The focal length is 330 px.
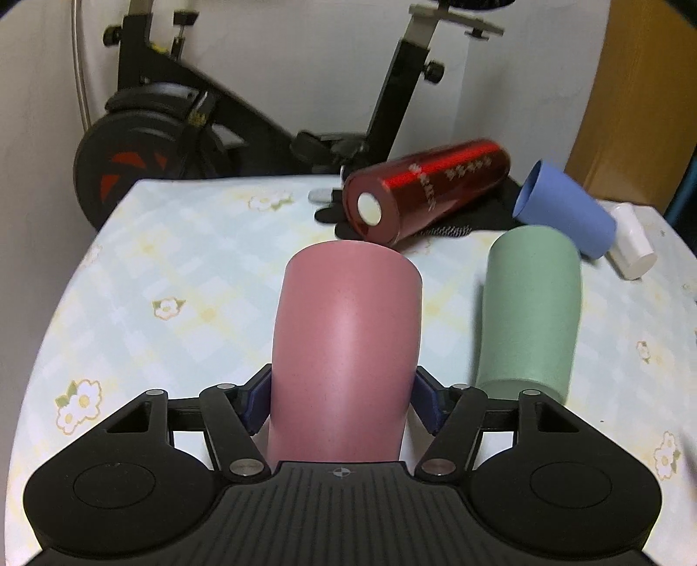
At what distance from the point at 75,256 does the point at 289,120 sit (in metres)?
0.768

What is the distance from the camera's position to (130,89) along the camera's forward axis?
0.470 metres

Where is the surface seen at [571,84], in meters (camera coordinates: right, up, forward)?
(0.389, 0.366, 0.379)

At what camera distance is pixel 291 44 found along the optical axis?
67.8 cm

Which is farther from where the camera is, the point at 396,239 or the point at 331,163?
the point at 331,163

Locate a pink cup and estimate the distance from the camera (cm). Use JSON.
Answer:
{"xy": [346, 348], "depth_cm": 11.5}

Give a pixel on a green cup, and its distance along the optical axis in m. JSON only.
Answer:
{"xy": [529, 311], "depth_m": 0.152}

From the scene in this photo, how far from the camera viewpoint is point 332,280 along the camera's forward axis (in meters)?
0.125

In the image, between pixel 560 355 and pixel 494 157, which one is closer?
pixel 560 355

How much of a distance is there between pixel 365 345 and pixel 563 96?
1.992ft

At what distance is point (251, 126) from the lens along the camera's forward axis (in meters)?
0.605

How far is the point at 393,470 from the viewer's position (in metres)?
0.060

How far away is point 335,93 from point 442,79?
32.2 centimetres

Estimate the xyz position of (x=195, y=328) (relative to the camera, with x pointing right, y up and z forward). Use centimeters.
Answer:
(-10.1, -2.3, 19.7)

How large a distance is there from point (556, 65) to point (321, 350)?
660mm

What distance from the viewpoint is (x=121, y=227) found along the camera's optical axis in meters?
0.270

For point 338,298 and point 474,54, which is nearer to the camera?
point 338,298

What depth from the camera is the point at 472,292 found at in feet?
0.763

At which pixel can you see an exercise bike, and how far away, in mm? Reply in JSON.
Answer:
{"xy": [183, 121], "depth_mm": 542}

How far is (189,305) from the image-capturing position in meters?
0.210
